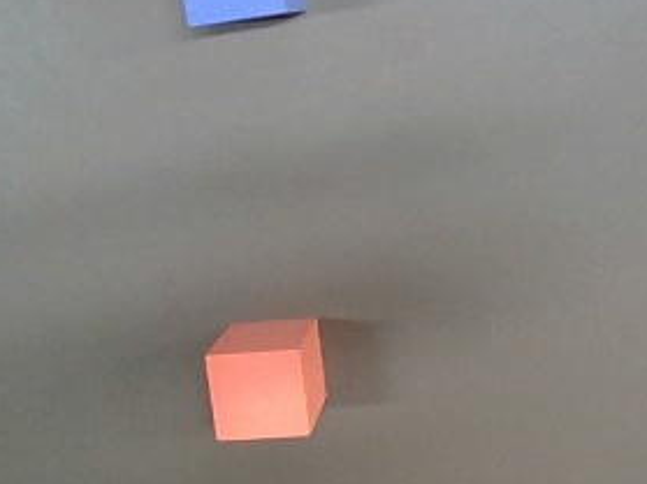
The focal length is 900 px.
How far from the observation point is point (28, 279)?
26.58 inches

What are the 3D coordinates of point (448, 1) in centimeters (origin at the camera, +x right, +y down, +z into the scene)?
(8.1, -15.6, 56.8)

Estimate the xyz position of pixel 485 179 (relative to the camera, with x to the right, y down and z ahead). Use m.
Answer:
(0.109, -0.042, 0.595)

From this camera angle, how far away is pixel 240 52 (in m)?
0.603

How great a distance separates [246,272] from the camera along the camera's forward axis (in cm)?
64.5

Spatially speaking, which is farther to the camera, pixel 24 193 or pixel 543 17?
pixel 24 193

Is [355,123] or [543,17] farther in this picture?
[355,123]

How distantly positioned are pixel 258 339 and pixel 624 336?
25.1 cm

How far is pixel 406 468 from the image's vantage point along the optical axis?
0.665 metres

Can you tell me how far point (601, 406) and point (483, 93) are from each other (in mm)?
239

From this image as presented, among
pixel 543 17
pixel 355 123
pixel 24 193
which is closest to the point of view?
pixel 543 17

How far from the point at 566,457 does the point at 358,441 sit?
0.151 m

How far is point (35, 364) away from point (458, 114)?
35.4cm

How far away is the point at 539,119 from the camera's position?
1.896ft

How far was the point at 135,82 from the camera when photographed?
62.2 centimetres

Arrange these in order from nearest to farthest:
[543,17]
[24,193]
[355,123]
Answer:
[543,17] < [355,123] < [24,193]

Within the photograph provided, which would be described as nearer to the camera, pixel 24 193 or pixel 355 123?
pixel 355 123

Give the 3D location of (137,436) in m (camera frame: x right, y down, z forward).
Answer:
(-0.131, 0.140, 0.695)

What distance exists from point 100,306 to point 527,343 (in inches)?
11.87

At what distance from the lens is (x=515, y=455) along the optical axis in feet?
2.122

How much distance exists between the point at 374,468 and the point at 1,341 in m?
0.282

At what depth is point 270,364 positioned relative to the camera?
594mm

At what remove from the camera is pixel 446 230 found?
61.0 centimetres
